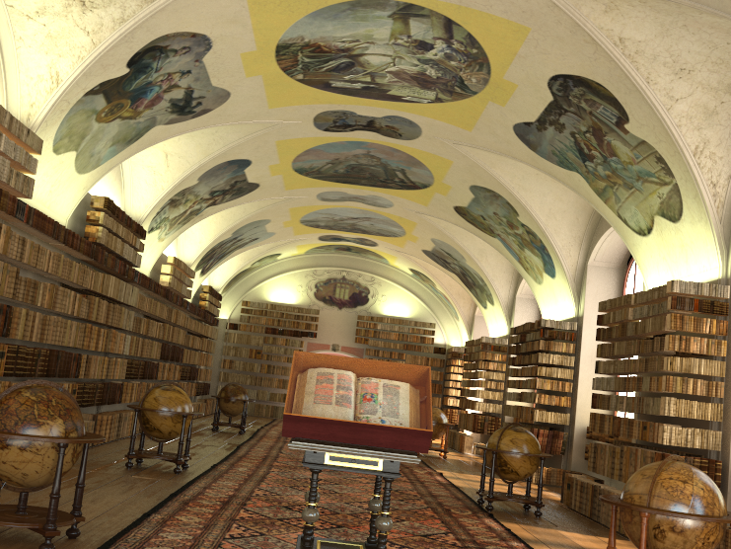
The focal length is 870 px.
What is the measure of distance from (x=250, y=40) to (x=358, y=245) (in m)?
21.9

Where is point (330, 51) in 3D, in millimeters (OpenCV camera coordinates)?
(-607, -3902, 15295)

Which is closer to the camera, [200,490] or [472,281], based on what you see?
[200,490]

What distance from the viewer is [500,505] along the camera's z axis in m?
15.3

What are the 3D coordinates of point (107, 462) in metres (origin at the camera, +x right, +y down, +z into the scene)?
(-4.28, 3.12, 14.37)

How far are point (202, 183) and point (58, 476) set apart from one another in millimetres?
15055

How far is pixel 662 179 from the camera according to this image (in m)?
14.4

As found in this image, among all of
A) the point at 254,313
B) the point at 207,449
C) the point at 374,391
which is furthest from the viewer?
the point at 254,313

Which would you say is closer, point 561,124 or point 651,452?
point 651,452

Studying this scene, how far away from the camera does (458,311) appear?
3704 centimetres

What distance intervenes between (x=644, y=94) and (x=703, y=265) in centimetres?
312

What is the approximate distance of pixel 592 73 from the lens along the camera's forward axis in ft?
43.7

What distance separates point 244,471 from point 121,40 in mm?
7509

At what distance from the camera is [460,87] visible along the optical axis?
16.1 meters

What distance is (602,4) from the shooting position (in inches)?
461

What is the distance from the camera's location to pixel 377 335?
37.7m

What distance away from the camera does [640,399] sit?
1419 cm

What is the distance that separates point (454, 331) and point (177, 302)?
16.0m

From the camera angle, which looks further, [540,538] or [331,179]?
[331,179]

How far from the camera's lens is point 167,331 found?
24.8 metres

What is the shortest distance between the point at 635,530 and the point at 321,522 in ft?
13.7

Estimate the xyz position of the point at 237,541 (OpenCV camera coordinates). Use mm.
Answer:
(-1303, 2710, 8863)

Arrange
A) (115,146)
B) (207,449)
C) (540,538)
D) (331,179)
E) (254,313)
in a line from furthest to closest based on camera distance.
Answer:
1. (254,313)
2. (331,179)
3. (207,449)
4. (115,146)
5. (540,538)
